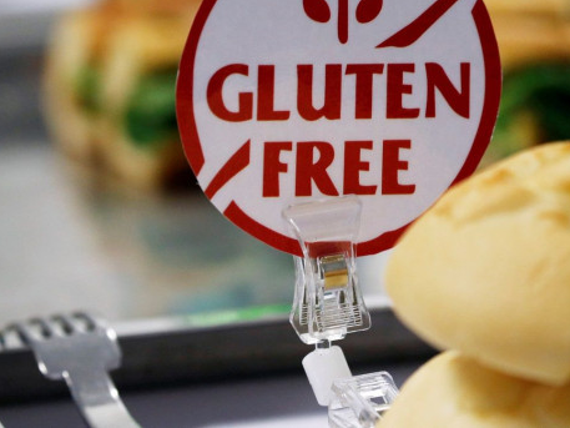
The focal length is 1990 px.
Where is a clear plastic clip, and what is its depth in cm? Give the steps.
Position in the image: (327, 270)
Edge pixels: (326, 200), (328, 341)
Apparent size = √((328 − 326)² + (341 − 200)²) = 141 px
Actual size ≈ 3.1 cm
Distance from the camera = focal length × actual size / apparent size = 1990 × 3.1 / 141 = 43.8 cm
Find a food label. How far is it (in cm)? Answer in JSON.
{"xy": [338, 74], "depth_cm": 44.6}
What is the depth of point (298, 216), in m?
0.437
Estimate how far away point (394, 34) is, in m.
0.449
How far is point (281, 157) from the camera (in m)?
0.448
